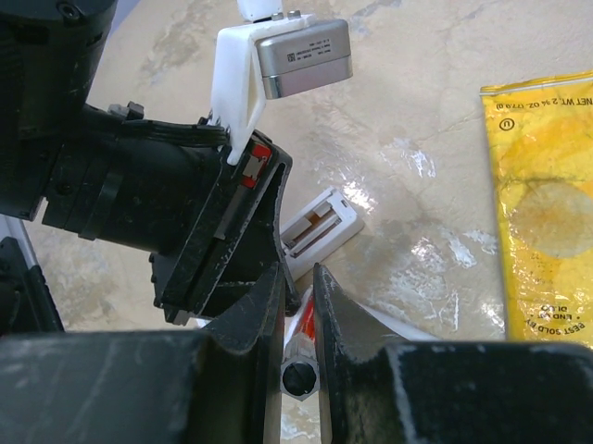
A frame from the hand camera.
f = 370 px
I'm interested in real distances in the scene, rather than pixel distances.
The Euclidean distance from the spot at pixel x=156, y=395 to the spot at pixel x=352, y=333 measures 53 mm.
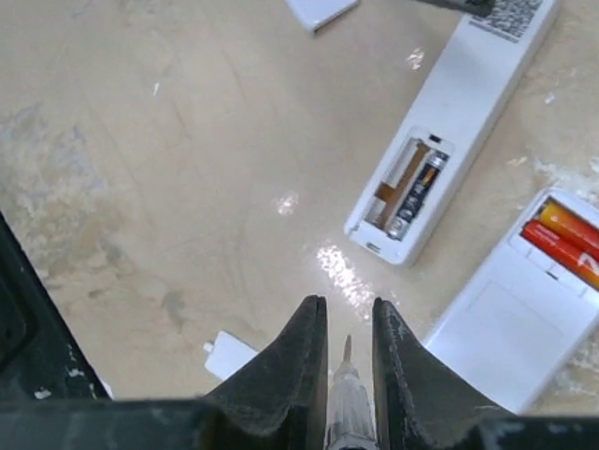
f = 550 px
The Euclidean distance from the spot at pixel x=495, y=50 to the spot at pixel x=11, y=276 measures 326 mm.
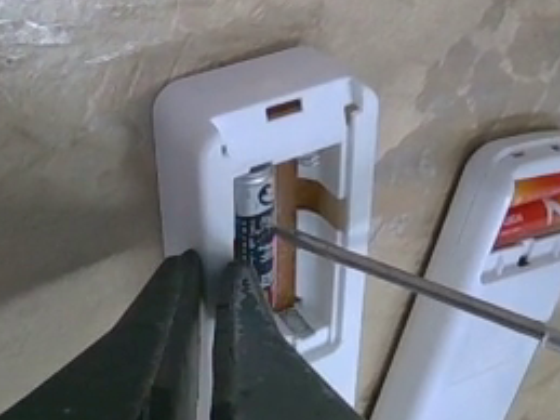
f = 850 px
The Euclidean distance from the spot at pixel x=316, y=198 to the spot at pixel x=468, y=27 measures 59 mm.
